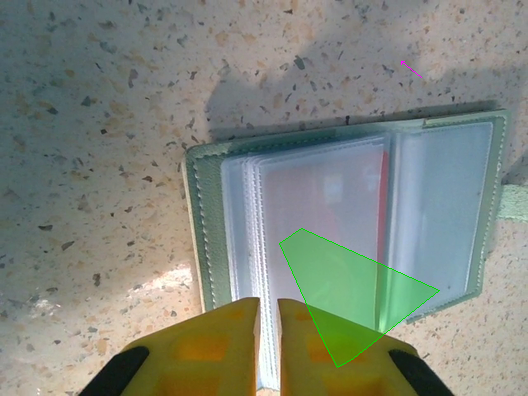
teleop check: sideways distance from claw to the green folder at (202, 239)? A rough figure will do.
1 inch to the left
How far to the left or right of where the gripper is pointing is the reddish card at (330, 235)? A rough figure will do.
1 inch to the right
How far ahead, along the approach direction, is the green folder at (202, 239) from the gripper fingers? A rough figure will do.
1 inch
